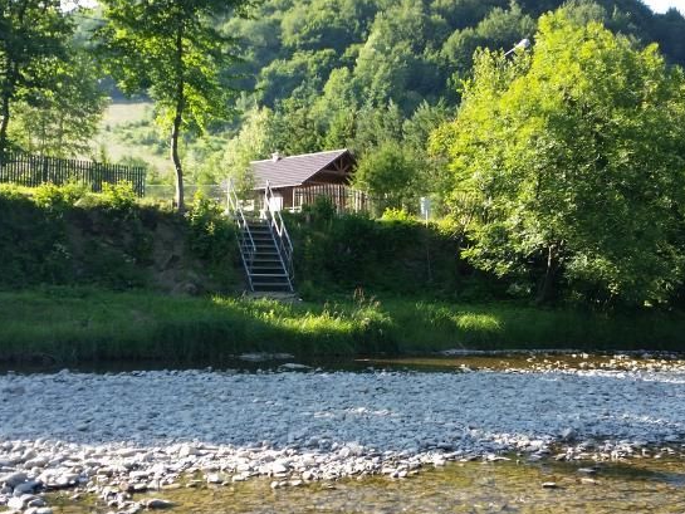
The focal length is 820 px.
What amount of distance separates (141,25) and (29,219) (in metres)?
8.42

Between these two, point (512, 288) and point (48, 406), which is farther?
point (512, 288)

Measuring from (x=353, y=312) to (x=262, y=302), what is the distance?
2.93m

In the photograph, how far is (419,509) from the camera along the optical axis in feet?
31.1

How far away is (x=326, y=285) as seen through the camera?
32289 millimetres

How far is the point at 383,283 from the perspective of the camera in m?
33.7

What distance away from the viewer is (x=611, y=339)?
29977 mm

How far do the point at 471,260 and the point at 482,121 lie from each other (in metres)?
5.65

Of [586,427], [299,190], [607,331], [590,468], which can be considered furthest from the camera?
[299,190]

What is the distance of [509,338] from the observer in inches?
1108

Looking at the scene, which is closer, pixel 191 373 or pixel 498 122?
pixel 191 373

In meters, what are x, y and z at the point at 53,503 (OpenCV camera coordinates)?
(-3.20, 2.73, 9.33)

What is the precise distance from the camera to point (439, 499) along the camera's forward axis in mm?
9891

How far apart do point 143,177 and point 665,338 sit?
23.1 metres

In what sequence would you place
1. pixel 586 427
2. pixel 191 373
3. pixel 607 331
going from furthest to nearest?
pixel 607 331
pixel 191 373
pixel 586 427

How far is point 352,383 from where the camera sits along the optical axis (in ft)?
60.2

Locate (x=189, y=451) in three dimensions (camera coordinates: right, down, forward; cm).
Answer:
(-215, 275, 1176)

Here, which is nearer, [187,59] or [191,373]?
[191,373]

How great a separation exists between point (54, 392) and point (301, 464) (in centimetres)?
695

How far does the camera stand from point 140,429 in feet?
42.8

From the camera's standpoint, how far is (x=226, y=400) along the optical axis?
52.0 feet

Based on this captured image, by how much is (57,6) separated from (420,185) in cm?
2064

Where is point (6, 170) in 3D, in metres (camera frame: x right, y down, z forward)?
(-13.49, -3.50, 33.84)
